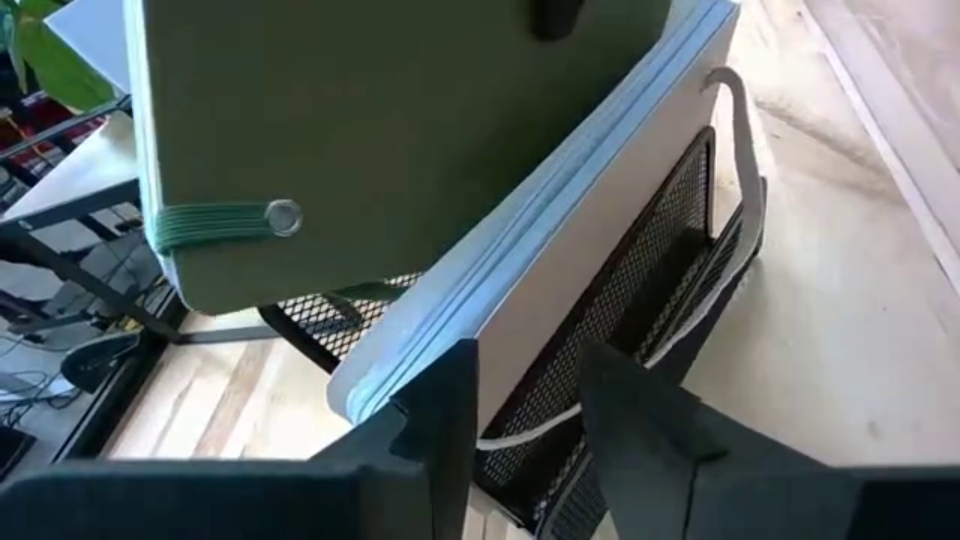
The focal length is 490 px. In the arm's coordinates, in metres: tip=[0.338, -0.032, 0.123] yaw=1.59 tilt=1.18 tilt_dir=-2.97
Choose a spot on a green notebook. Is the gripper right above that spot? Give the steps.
Green notebook: pixel (375, 111)
Where the gripper would land: (623, 534)
Offset right in the picture ~ -0.019 m
Offset up in the picture ~ 0.043 m
Picture right, in the arm's axes = (cos(yaw), sin(yaw)) = (cos(1.59), sin(1.59)) = (-0.019, 1.000)
Picture up, in the arm's axes = (-sin(yaw), cos(yaw)) = (-1.000, -0.019)
Move = offset right * picture right + offset up * picture up = -0.019 * (-0.019, 1.000) + 0.043 * (-1.000, -0.019) = (-0.043, -0.020) m
New position = tip + move = (0.338, -0.032) + (-0.043, -0.020) = (0.295, -0.052) m
Length of the move = sqrt((-0.043)**2 + (-0.020)**2) = 0.047 m
Lined up (within 0.02 m)? 0.047 >= 0.02, so no
